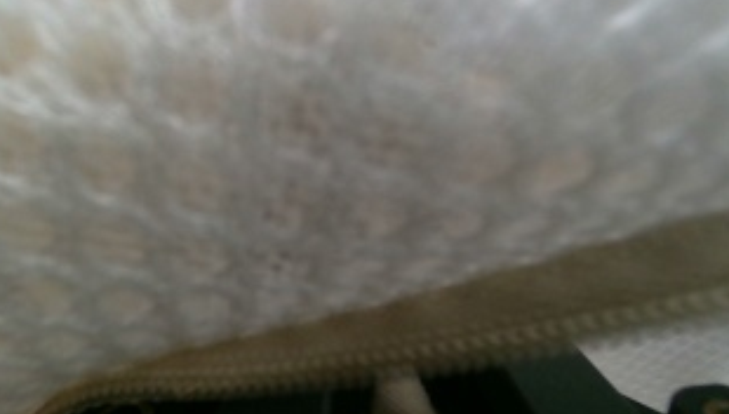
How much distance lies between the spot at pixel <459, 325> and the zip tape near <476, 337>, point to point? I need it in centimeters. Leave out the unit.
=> 0.2
